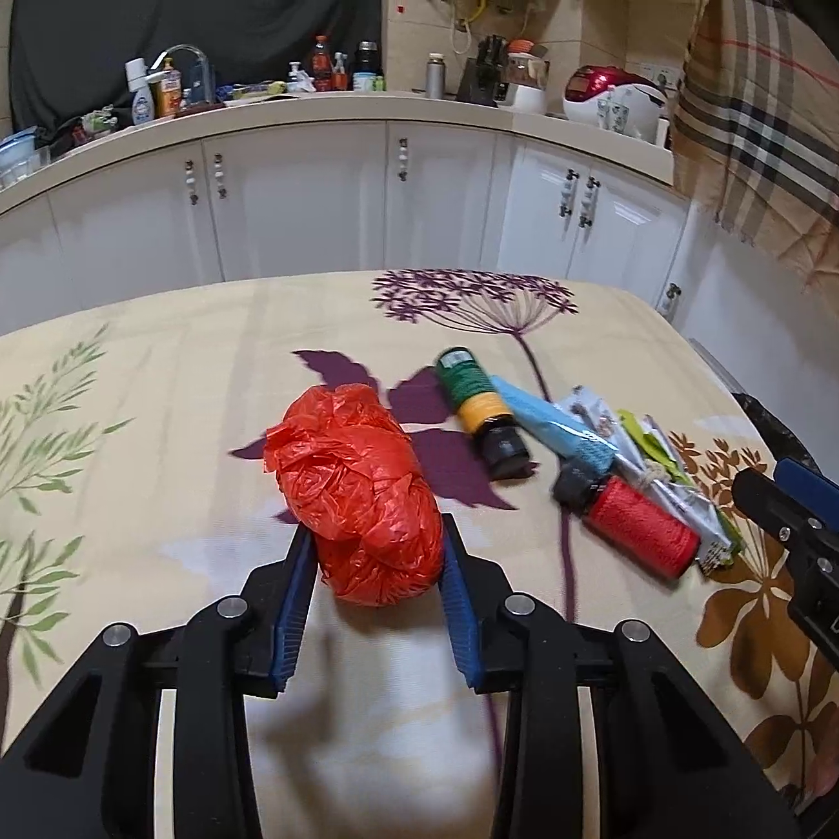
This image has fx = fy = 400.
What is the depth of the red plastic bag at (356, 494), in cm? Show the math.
Actual span ~ 3.8 cm
Opposite edges: (304, 523), (418, 462)
Span in pixels = sqrt((418 - 304)**2 + (523 - 462)**2) = 129 px
Distance from the camera = focal length * actual span / span in pixels = 400 * 3.8 / 129 = 11.8 cm
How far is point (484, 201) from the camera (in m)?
0.932
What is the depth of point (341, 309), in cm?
26.5
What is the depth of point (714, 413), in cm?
19.8
